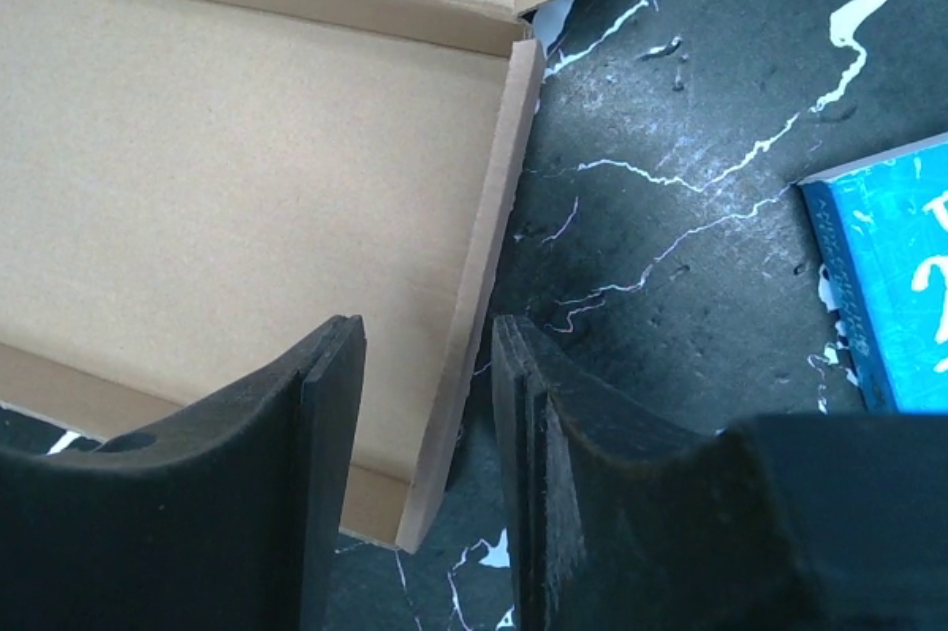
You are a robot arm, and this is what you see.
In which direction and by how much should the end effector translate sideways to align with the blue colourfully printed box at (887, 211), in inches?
right 4.0
